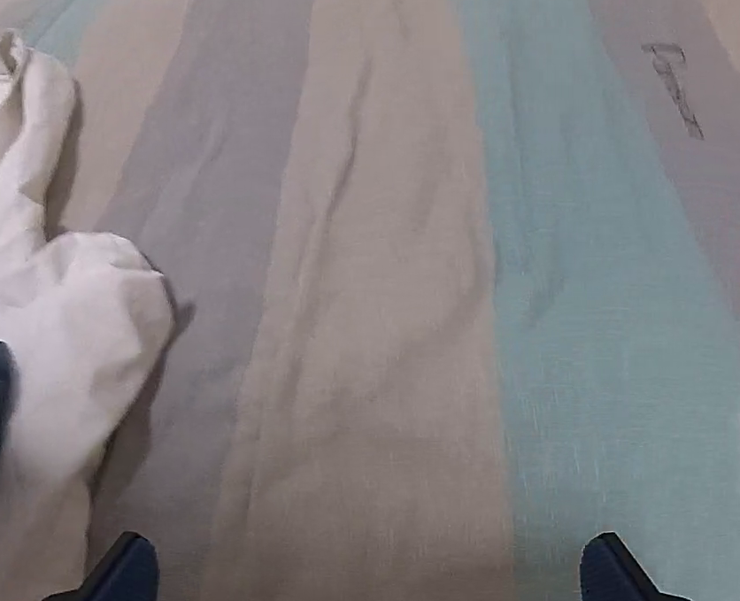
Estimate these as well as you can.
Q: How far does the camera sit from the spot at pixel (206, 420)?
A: I'd say 237 mm.
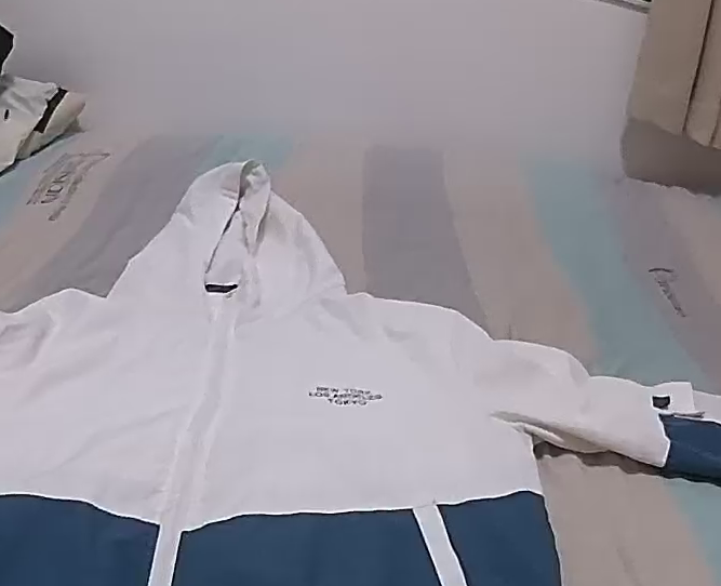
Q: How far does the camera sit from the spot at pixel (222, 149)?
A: I'd say 1220 mm.
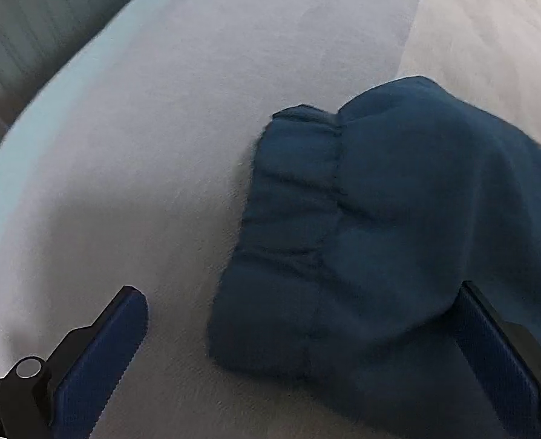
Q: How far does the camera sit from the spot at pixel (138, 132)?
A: I'd say 163 mm.
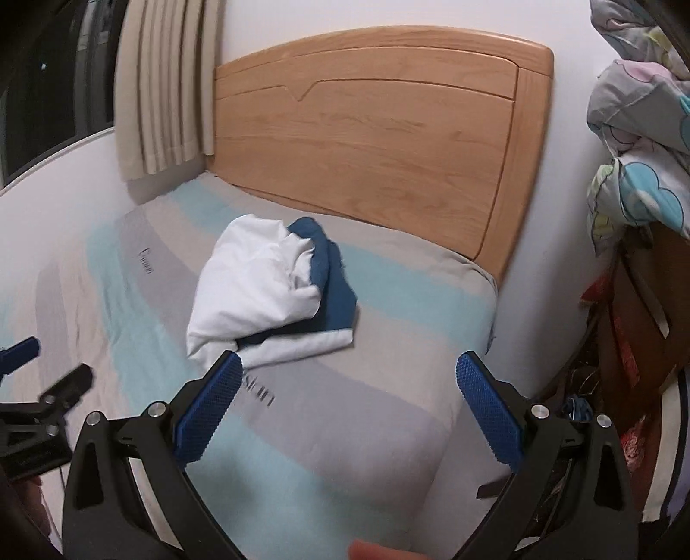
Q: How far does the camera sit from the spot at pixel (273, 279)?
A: I'd say 335 mm.
